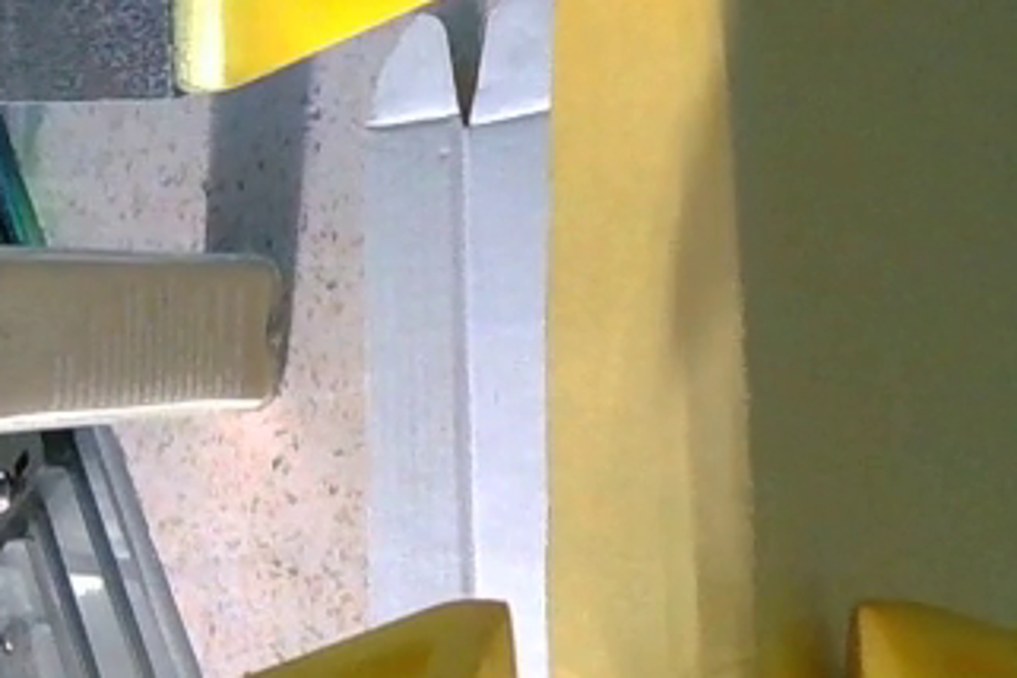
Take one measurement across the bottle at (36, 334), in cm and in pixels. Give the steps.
True size ~ 4.2 cm
Edges: (36, 251), (36, 429)
Apparent size = 429 - 251 = 178 px
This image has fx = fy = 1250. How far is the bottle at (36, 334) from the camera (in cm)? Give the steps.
Distance = focal length * true size / apparent size = 1250 * 4.2 / 178 = 29.5 cm
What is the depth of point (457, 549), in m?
0.295
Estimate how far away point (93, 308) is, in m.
0.302
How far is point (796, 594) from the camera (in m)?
0.092
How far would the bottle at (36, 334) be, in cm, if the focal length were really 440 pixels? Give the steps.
Distance = focal length * true size / apparent size = 440 * 4.2 / 178 = 10.4 cm
